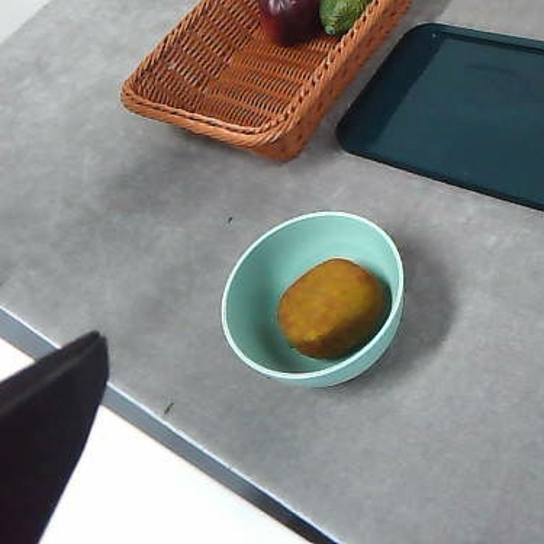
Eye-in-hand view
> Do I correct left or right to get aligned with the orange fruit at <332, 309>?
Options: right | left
left
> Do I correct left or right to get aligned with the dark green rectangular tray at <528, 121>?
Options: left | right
right
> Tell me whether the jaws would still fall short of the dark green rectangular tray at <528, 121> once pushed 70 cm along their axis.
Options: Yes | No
No
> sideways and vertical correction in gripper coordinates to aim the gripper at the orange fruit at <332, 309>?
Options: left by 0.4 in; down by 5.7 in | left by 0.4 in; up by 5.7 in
left by 0.4 in; down by 5.7 in
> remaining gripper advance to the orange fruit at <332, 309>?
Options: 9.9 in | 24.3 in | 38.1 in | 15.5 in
9.9 in
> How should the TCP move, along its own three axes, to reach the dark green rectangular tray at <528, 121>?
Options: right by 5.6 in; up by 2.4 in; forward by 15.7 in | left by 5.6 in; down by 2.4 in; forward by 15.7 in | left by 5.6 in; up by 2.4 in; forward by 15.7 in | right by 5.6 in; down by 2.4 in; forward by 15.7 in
right by 5.6 in; down by 2.4 in; forward by 15.7 in
